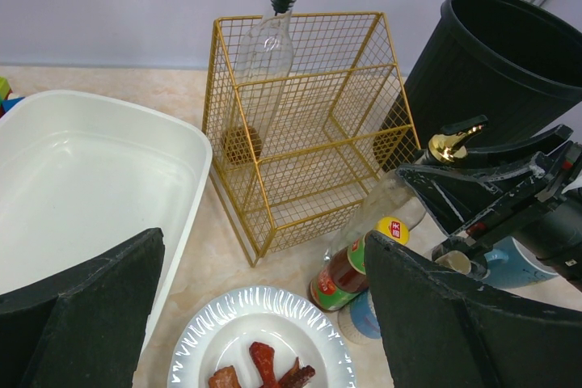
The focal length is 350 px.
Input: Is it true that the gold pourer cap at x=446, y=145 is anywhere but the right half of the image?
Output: no
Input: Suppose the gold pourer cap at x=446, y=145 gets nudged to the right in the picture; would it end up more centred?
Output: no
